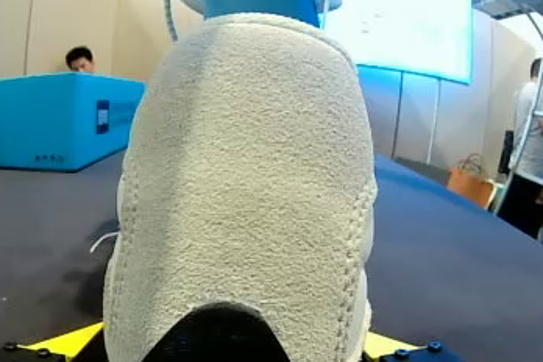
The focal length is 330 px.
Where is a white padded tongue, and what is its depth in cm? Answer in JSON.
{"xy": [247, 195], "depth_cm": 7.7}
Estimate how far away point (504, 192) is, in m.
1.301
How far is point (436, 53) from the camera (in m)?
1.489
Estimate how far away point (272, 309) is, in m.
0.073
